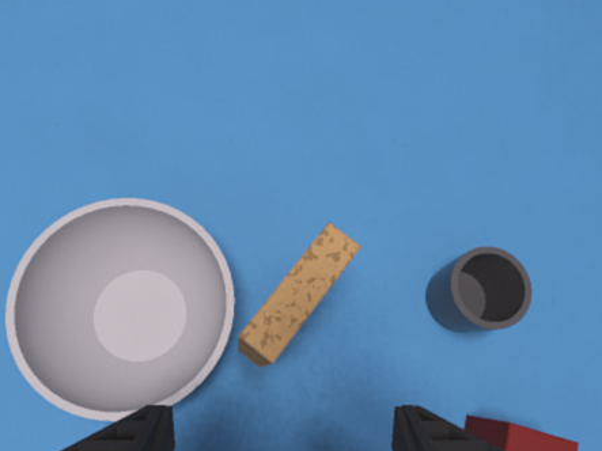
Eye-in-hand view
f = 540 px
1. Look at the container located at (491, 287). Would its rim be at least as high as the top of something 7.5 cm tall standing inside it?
No.
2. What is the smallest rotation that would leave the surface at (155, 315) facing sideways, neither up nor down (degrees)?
90°.
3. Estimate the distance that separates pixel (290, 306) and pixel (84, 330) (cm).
17.2 cm.
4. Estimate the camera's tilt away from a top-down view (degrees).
17°.
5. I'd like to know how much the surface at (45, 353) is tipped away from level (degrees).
70°.
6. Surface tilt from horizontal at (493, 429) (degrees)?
90°.
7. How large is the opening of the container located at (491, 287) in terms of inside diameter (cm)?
4.2 cm.
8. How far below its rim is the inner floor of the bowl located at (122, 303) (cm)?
5.7 cm.
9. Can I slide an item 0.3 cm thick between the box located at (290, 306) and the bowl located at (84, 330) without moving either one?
Yes.
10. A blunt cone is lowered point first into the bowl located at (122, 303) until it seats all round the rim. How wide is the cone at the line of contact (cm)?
11.3 cm.
